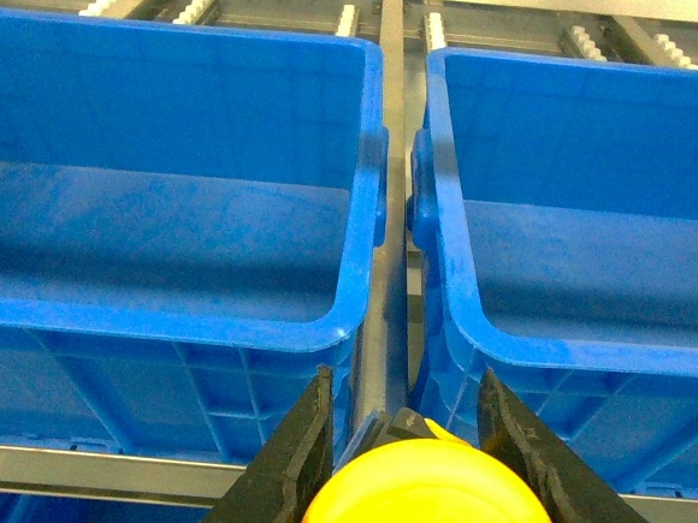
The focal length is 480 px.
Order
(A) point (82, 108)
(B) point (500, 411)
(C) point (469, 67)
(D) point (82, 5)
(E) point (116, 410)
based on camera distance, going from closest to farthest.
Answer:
(B) point (500, 411), (E) point (116, 410), (C) point (469, 67), (A) point (82, 108), (D) point (82, 5)

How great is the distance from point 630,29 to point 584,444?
0.903 m

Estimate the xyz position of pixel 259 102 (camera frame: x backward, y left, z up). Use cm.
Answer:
(-46.1, 8.3, 14.7)

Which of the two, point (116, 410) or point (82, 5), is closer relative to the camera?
point (116, 410)

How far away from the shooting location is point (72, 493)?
0.340 metres

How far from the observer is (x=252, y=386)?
0.770 ft

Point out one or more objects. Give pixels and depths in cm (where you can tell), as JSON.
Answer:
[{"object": "yellow button", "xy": [431, 503], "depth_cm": 6.4}, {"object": "metal roller rack", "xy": [391, 126]}]

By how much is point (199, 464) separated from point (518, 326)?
0.281 m

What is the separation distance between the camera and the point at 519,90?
43.6 centimetres

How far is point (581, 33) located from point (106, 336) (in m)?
0.993

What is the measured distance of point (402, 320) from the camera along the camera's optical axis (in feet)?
1.334

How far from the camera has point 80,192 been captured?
1.677 feet

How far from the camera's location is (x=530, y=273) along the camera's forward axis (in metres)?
0.466

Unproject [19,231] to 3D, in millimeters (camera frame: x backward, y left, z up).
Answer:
(-474, 315, 28)

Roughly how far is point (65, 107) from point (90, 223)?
0.373 ft

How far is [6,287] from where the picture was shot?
0.431 metres

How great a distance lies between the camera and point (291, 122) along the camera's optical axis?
472 mm

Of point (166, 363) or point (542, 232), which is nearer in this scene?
point (166, 363)
